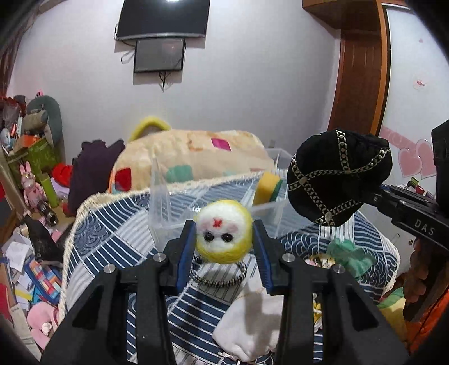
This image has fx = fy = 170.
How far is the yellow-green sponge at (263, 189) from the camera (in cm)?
24.0
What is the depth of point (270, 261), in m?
0.078
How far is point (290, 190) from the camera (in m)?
0.160
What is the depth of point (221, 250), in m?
0.110
